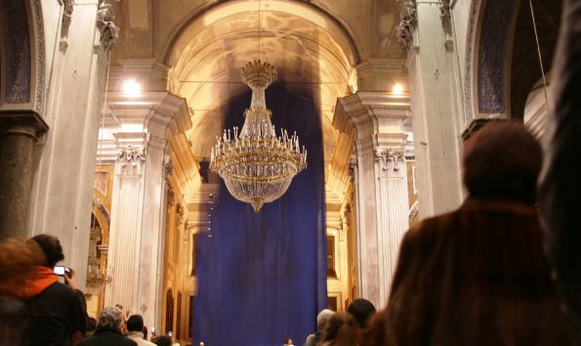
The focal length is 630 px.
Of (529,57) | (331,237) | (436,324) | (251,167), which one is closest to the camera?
(436,324)

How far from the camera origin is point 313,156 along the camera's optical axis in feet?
54.2

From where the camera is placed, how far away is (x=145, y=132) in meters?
12.7

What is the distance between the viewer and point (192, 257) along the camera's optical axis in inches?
891

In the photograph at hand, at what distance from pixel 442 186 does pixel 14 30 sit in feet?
16.1

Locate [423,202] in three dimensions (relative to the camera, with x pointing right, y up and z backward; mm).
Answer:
(1509, -338, -7324)

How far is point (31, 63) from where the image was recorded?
659 cm

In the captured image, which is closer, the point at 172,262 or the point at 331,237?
the point at 172,262

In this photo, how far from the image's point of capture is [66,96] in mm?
6986

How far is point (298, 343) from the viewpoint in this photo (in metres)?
16.7

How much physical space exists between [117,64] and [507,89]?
8.48 metres

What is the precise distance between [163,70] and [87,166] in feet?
20.5

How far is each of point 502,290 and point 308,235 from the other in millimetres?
15305

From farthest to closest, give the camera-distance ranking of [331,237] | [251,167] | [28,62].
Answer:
[331,237], [251,167], [28,62]

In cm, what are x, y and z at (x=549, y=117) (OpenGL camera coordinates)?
(30, 7, -76)

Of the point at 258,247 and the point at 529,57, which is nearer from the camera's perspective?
the point at 529,57

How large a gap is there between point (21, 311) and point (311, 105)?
15.5 meters

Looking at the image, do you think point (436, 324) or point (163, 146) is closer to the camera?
point (436, 324)

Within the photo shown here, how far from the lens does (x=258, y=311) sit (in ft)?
54.6

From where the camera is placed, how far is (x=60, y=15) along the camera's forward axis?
23.5 ft

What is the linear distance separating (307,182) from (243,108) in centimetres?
284

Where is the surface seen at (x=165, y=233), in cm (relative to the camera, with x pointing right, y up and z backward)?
(-294, -141, -1483)

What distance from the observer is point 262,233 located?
675 inches
